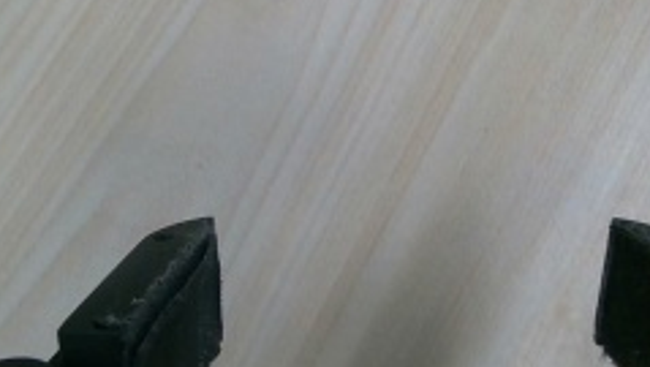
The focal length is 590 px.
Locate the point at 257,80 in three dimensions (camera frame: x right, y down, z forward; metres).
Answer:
(-0.018, -0.028, 0.163)

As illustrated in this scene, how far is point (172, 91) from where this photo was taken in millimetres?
164

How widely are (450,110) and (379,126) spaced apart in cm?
1.9

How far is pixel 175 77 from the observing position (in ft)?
0.542

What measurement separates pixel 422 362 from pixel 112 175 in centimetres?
9.5

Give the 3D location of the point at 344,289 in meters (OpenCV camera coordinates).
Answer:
(0.005, 0.027, 0.150)

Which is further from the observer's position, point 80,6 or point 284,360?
point 80,6

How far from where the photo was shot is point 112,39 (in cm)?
16.9

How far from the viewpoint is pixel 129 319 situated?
0.068m

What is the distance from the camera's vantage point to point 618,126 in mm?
154

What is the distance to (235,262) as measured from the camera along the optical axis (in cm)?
15.4

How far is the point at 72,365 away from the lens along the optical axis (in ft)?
0.220

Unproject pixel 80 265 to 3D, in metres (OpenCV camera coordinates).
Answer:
(-0.063, 0.021, 0.156)

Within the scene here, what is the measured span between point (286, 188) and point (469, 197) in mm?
48

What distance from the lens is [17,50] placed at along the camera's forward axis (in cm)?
17.0

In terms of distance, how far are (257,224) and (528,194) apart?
0.235ft

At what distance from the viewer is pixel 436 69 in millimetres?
161

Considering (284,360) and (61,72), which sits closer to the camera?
(284,360)

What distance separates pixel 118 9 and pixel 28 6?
0.026 metres

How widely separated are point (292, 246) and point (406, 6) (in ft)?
0.239
